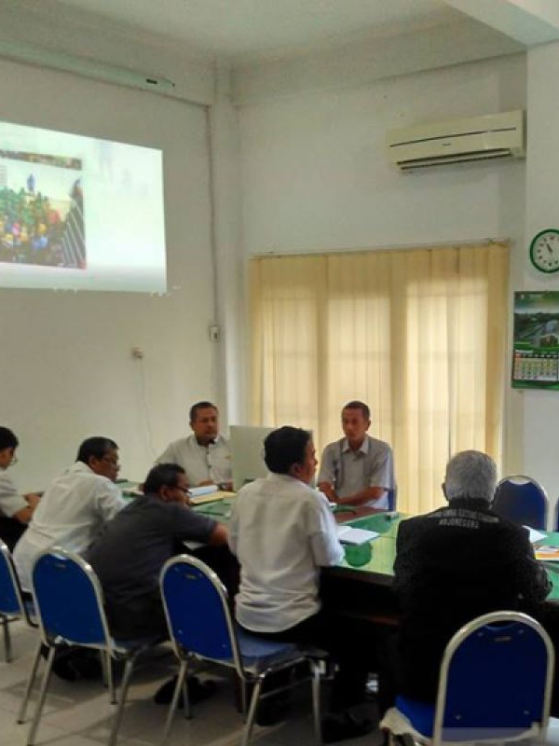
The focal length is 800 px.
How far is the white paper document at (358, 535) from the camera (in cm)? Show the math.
Edges: (337, 528), (378, 537)
Actual span ~ 18.7 cm
Apparent span = sqrt((378 - 337)**2 + (537 - 528)**2) = 42 px
Depth = focal length * actual span / apparent span = 800 * 18.7 / 42 = 356.2 cm
